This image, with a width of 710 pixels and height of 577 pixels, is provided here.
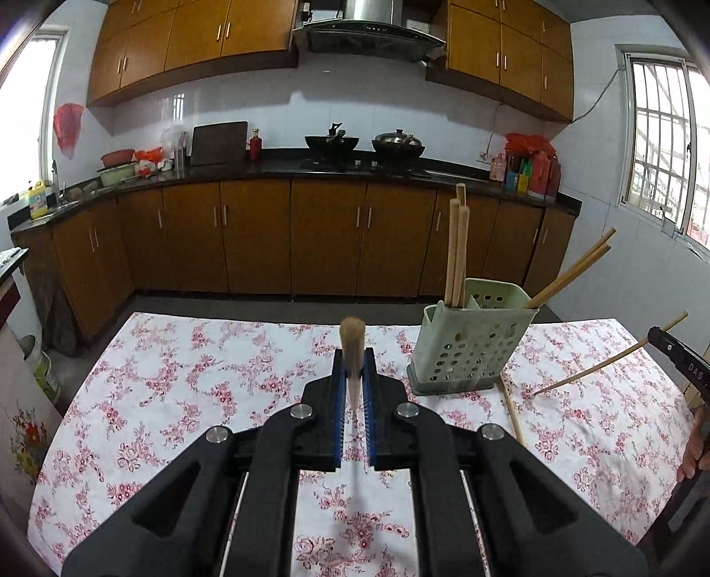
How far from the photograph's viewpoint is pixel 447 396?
1.069 ft

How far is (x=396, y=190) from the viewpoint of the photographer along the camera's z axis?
4.277 ft

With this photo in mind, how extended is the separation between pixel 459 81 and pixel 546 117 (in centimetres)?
85.4

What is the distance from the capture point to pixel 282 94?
143.1cm

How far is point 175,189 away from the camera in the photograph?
45.44 inches

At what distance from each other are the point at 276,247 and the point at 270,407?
120.2 centimetres

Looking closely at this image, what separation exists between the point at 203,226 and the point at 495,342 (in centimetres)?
144.6

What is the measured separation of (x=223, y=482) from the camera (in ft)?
0.15

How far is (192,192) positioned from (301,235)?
642 mm

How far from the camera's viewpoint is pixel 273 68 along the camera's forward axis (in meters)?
1.31

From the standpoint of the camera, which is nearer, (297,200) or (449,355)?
(449,355)

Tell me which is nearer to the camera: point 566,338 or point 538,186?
point 566,338

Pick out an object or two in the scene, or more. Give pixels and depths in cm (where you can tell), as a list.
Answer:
- pale green perforated holder [470, 351]: 29.1 cm
- bucket [41, 368]
- floral tablecloth [177, 377]: 29.9 cm
- wooden chopstick [353, 341]

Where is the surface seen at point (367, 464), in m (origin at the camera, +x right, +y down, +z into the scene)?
(0.014, 0.180, 0.239)

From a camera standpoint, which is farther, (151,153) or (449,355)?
(151,153)

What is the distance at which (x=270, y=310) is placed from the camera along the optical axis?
4.885ft

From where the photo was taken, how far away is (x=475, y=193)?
1.33 meters

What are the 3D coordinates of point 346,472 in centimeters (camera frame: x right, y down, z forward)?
(-0.8, 18.4, 22.9)
